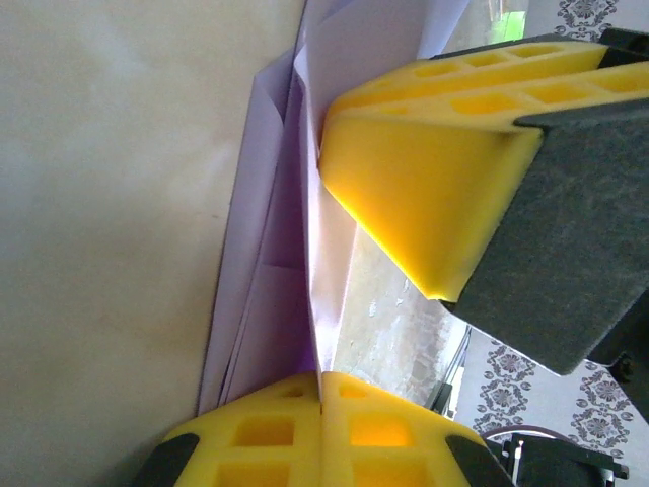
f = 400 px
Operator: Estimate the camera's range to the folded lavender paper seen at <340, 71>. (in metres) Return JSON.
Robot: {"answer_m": 0.09}
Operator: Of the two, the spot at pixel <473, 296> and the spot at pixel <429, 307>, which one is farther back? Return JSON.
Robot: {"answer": "spot at pixel <429, 307>"}
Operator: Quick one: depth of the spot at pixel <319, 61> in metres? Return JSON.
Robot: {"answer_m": 0.08}
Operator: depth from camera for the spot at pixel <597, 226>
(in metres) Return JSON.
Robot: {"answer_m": 0.06}
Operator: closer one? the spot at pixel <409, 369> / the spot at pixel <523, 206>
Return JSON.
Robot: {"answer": "spot at pixel <523, 206>"}
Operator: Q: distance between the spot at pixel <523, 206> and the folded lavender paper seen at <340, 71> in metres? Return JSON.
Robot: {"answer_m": 0.05}
